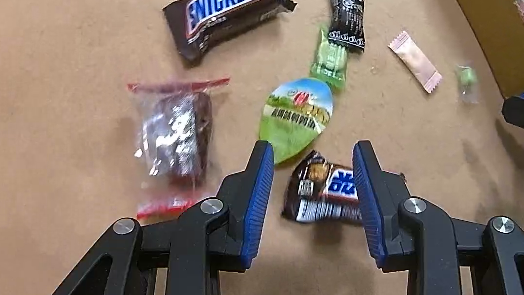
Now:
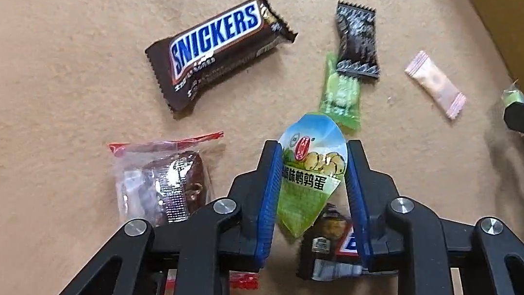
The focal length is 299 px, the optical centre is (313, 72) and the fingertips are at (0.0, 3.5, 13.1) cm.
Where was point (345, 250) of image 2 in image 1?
[328, 191]
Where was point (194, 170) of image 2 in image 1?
[200, 108]
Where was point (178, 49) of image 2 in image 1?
[194, 8]
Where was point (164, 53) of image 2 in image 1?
[181, 11]
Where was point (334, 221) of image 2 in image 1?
[319, 166]
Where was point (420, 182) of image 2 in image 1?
[396, 144]
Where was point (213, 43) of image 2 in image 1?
[225, 4]
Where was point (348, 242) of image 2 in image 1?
[330, 185]
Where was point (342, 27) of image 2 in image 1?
[335, 3]
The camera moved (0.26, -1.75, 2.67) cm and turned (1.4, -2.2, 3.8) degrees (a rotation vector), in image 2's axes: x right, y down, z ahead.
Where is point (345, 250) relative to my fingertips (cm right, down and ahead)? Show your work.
Same point in image 1: (328, 191)
Lens distortion: too large to triangulate
Estimated depth: about 12.2 cm
Right of the camera: about 1.5 cm
Down from the camera: about 8.3 cm
From the fingertips = (right, down, depth) - fingertips = (1.5, 8.3, 12.2) - (0.0, 3.5, 13.1) = (1.5, 4.8, -0.9) cm
Between the fingers? no
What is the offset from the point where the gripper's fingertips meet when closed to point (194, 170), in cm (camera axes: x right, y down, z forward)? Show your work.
Same point in image 1: (200, 108)
Lens distortion: too large to triangulate
Estimated depth: about 11.1 cm
Right of the camera: about -4.9 cm
Down from the camera: about 4.0 cm
From the fingertips = (right, down, depth) - fingertips = (-4.9, 4.0, 11.1) - (0.0, 3.5, 13.1) = (-4.9, 0.5, -2.0) cm
Between the fingers? maybe
